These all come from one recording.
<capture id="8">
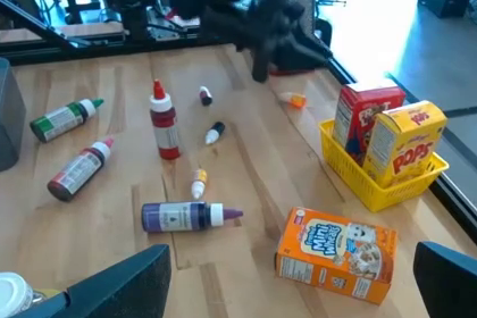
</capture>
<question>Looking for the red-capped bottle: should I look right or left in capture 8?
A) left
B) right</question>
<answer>A)</answer>
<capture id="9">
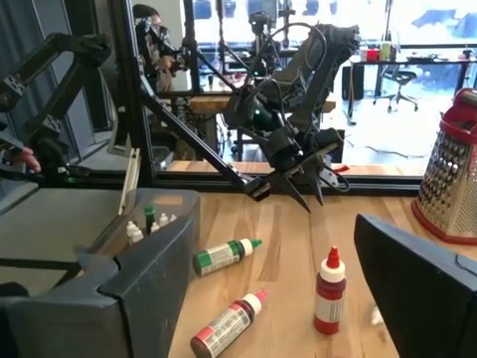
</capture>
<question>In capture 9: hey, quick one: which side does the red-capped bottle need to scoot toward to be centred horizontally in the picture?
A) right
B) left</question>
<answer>B)</answer>
